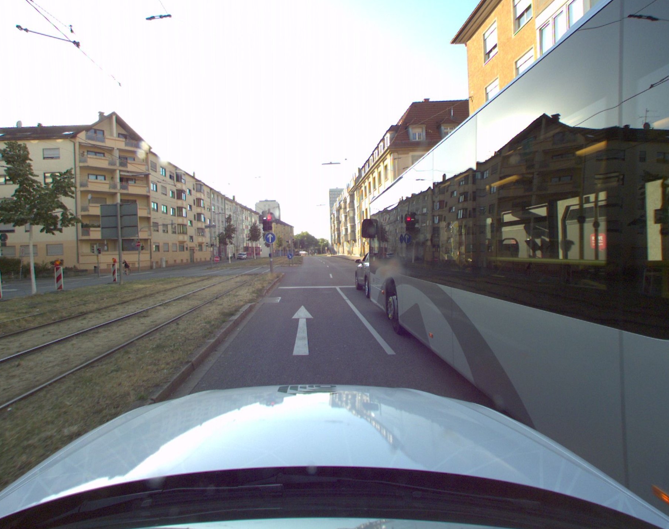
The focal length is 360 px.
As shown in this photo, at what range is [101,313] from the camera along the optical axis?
9.62 m

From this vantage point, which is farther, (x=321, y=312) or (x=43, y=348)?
(x=321, y=312)

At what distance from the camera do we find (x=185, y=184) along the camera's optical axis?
194 ft

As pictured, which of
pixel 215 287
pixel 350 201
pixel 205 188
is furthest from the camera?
pixel 205 188

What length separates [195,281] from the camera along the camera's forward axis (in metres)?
20.2

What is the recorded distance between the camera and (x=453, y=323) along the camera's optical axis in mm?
3932

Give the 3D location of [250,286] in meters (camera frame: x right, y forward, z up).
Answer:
(-3.73, 15.32, -0.93)

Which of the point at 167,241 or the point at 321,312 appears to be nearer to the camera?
the point at 321,312

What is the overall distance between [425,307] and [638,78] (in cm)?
335

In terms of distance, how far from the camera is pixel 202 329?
655 centimetres

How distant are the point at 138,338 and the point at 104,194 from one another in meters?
43.5

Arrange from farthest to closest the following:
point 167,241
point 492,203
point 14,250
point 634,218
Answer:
point 167,241 → point 14,250 → point 492,203 → point 634,218

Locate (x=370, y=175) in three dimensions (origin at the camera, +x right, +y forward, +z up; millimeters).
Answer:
(4569, 48010, 11765)

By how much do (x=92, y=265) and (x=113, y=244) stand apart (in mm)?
3868

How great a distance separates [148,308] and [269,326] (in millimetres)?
4882

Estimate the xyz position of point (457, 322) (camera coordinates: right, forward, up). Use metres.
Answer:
(1.24, 3.87, -0.58)

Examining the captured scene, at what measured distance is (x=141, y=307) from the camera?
10463 millimetres

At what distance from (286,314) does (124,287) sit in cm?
1198

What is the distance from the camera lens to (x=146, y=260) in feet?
144

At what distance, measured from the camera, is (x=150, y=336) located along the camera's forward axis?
6.50m

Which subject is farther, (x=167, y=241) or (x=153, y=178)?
(x=167, y=241)

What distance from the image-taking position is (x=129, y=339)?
20.8 feet

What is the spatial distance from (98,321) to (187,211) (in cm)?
5604
